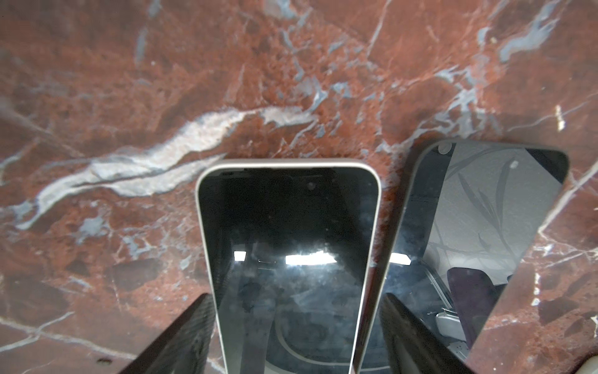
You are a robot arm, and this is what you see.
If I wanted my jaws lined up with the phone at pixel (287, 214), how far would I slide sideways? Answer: 0.003 m to the left
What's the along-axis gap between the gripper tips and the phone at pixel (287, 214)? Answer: 0.009 m
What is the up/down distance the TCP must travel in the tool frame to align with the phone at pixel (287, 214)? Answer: 0.040 m up
